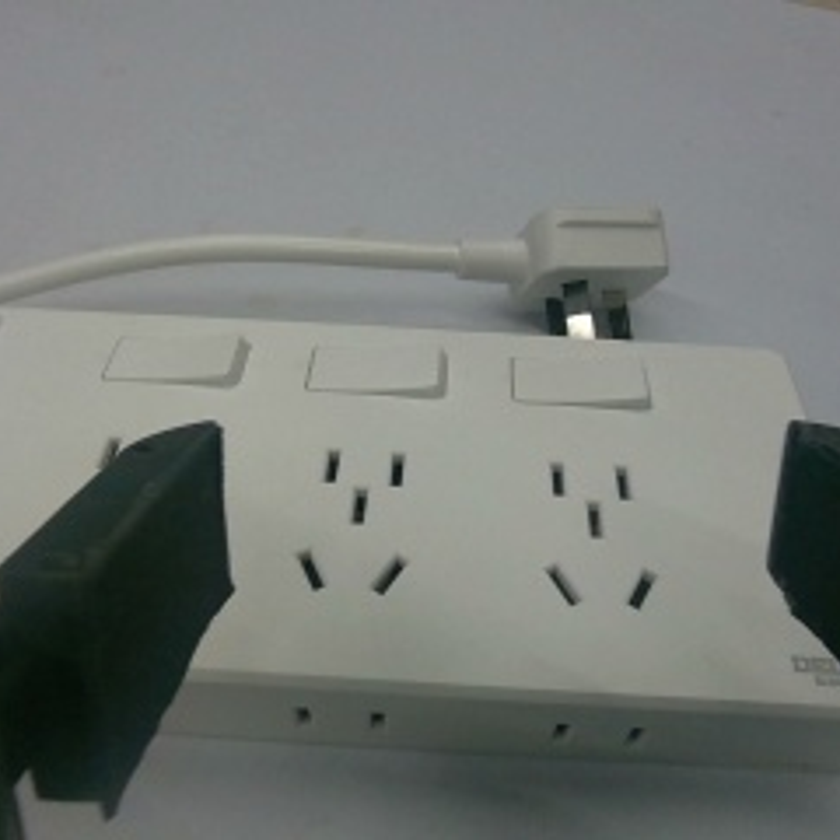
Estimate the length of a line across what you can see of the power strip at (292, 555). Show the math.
True size ≈ 8.7 cm
Edge pixels: (282, 736), (305, 327)
Size in the image = sqrt((305 - 282)^2 + (736 - 327)^2) = 410 px
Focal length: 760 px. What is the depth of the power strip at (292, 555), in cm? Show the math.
Depth = focal length * true size / size in the image = 760 * 8.7 / 410 = 16.1 cm
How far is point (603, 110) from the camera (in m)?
0.309
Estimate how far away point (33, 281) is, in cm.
19.4
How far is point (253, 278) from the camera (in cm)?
22.6
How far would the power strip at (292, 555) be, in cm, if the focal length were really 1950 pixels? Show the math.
Depth = focal length * true size / size in the image = 1950 * 8.7 / 410 = 41.4 cm
